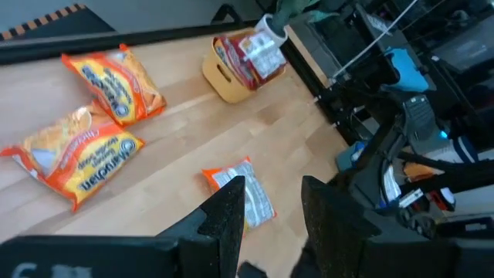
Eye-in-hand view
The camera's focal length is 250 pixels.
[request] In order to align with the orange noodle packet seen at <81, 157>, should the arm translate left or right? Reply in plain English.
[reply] I'm going with left.
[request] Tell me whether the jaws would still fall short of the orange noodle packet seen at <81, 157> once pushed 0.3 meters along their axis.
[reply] No
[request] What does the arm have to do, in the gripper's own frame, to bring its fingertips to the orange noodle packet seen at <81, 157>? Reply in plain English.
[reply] It's 0.235 meters left, 0.078 meters down and 0.206 meters forward.
